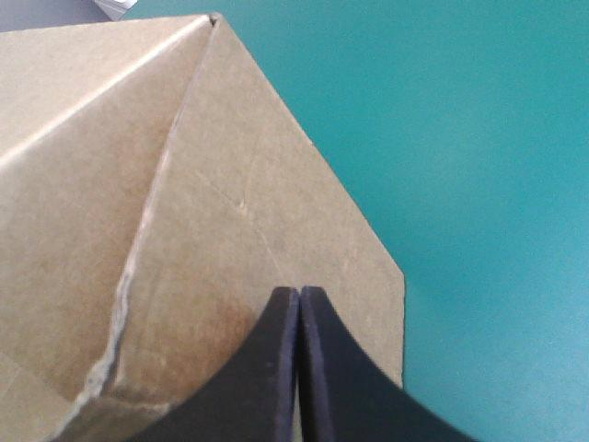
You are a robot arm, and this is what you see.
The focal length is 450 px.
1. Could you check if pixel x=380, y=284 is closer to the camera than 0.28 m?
yes
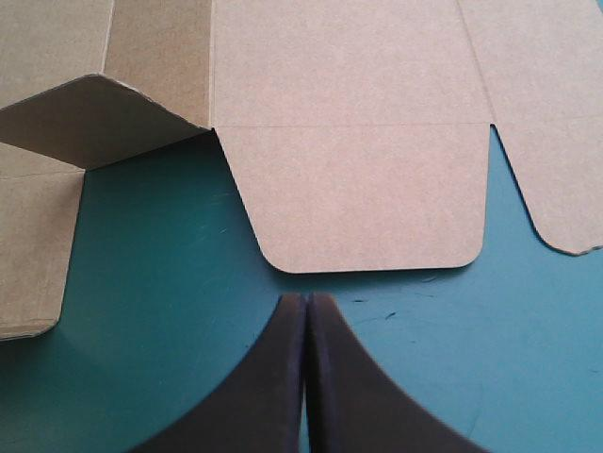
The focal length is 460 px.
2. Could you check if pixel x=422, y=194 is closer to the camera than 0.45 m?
yes
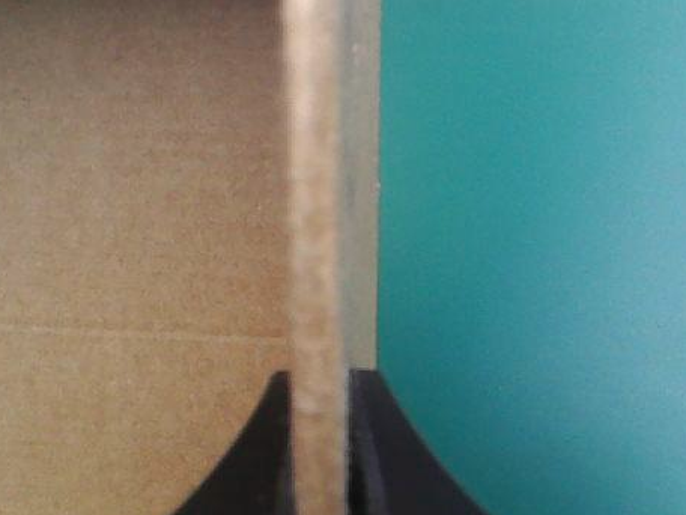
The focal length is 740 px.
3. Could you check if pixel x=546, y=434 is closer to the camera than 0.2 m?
no
